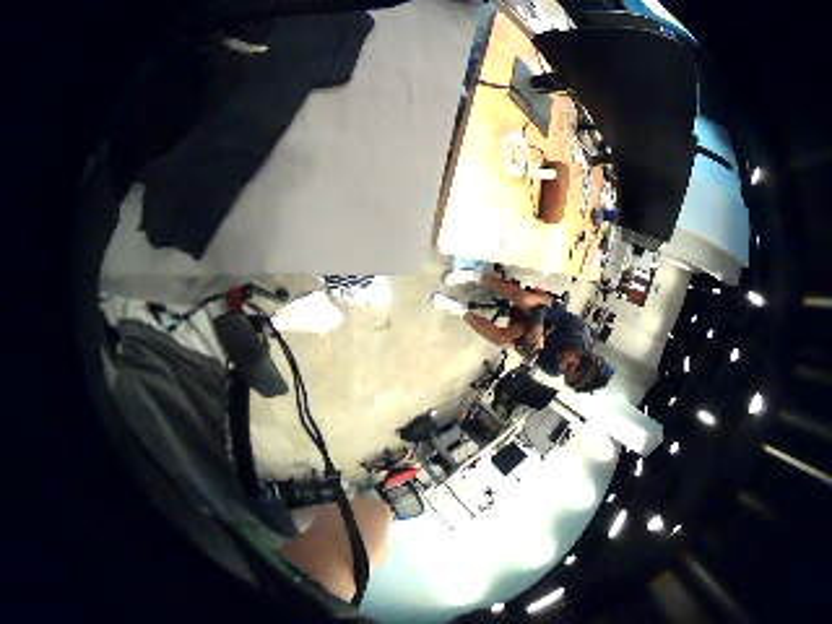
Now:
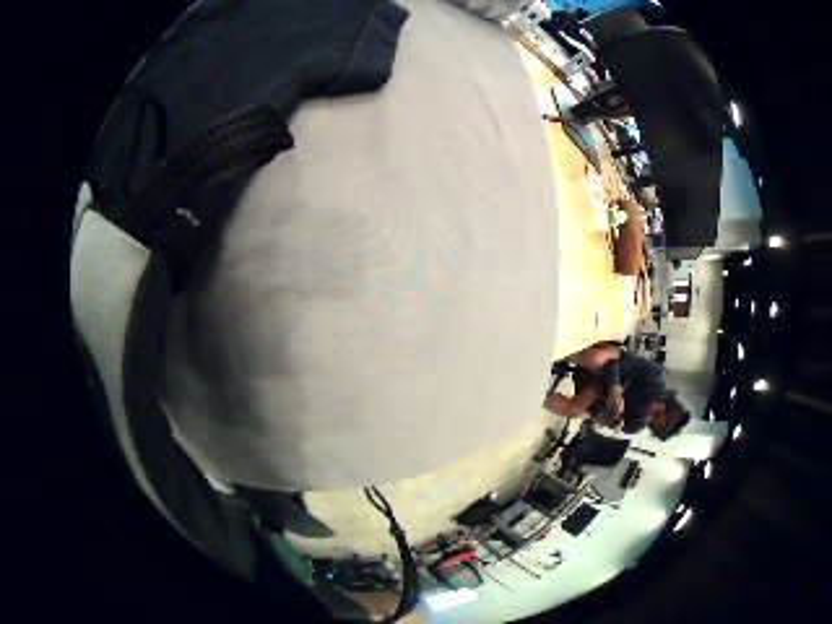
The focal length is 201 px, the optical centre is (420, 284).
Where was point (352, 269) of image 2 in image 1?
[318, 166]
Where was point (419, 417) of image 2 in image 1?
[339, 235]
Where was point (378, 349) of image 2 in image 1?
[324, 198]
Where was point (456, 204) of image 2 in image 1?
[368, 142]
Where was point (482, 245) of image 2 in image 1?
[379, 162]
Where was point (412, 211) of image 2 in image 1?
[346, 145]
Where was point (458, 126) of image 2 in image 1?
[380, 102]
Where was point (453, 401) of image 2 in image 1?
[357, 232]
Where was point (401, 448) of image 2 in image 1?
[330, 251]
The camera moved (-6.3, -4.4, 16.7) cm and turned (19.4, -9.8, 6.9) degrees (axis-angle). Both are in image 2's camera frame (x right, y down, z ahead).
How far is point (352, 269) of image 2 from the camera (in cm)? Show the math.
Same point in image 1: (318, 166)
Lens distortion: too large to triangulate
Depth by eye ~ 9.2 cm
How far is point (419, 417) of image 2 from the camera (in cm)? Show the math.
Same point in image 1: (339, 235)
Lens distortion: too large to triangulate
Depth by eye ~ 10.6 cm
